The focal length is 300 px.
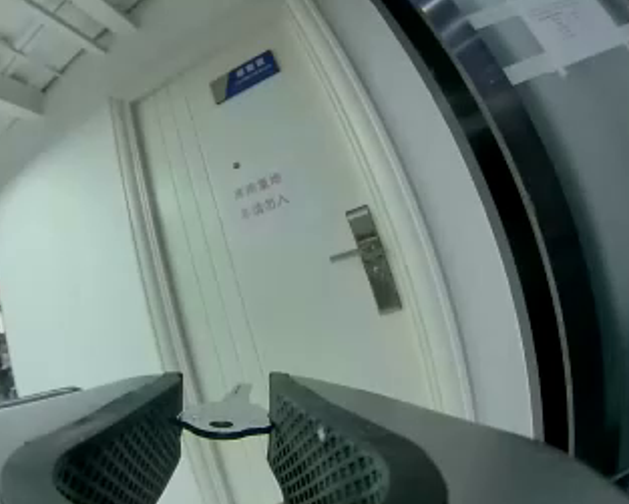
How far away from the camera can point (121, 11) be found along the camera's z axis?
118.6 cm

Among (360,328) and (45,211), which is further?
(45,211)

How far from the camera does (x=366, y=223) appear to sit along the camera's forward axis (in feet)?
3.167

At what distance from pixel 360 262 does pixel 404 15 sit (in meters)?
0.840

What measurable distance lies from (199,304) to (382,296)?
2.081ft

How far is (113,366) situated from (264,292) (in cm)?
77.9

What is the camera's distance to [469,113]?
83.3 centimetres

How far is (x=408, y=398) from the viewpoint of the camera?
36.24 inches

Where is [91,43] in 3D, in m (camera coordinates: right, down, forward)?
(-1.187, -1.219, 1.175)

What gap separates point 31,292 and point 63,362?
49.2cm

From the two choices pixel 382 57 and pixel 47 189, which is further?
pixel 47 189

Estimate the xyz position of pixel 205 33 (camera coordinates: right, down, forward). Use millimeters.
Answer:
(-426, -992, 1107)

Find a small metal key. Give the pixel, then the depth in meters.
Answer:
(224, 418), 0.097 meters

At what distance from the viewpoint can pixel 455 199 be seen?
0.897 metres

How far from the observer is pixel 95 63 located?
124.9 centimetres

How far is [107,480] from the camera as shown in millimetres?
54

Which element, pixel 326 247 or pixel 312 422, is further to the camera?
pixel 326 247

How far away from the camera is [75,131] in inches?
48.54
